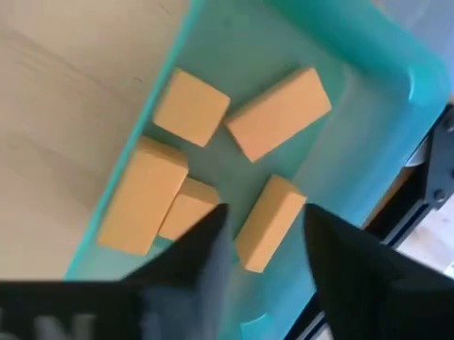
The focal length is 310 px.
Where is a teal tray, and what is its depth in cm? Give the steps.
Location: (249, 39)
Opposite edges: (144, 105), (369, 211)
Apparent size = sqrt((369 - 144)^2 + (211 - 105)^2) = 249 px
Actual size: about 14.2 cm
Depth = focal length * actual size / apparent size = 310 * 14.2 / 249 = 17.7 cm
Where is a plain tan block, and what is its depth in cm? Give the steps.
Location: (293, 103)
Opposite edges: (237, 142), (321, 85)
Apparent size = sqrt((321 - 237)^2 + (142 - 85)^2) = 102 px
Actual size: about 6.0 cm
Depth = focal length * actual size / apparent size = 310 * 6.0 / 102 = 18.2 cm
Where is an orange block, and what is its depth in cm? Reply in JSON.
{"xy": [197, 199], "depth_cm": 17.0}
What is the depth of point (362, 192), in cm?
18.2
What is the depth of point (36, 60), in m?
0.153
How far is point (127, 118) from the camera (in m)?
0.175
